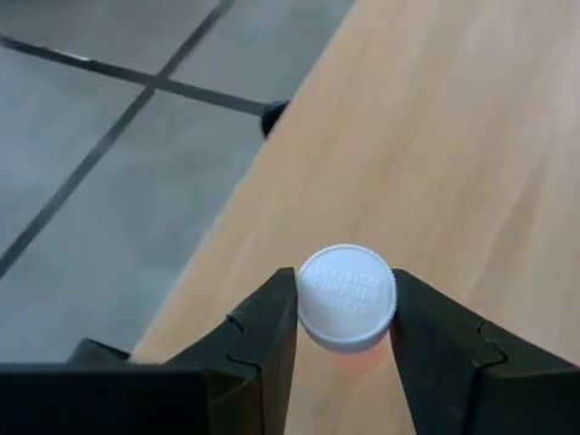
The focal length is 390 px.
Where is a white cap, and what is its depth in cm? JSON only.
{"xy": [347, 283], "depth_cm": 9.5}
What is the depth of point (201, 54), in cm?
181.3
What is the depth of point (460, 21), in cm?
24.9
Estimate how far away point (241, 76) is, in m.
1.694
